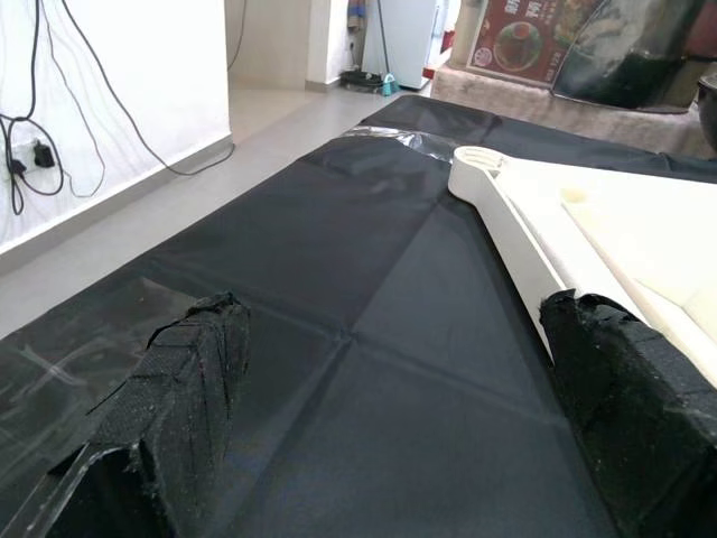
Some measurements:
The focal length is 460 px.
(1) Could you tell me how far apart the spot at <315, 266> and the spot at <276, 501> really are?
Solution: 0.154 m
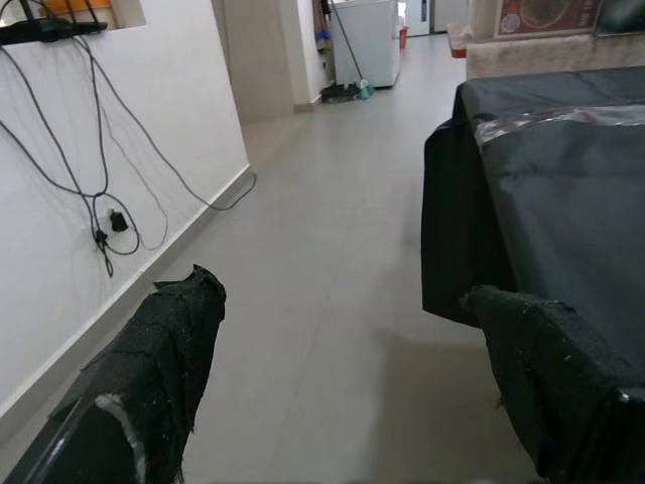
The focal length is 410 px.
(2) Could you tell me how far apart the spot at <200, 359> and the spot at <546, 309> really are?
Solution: 0.069 m
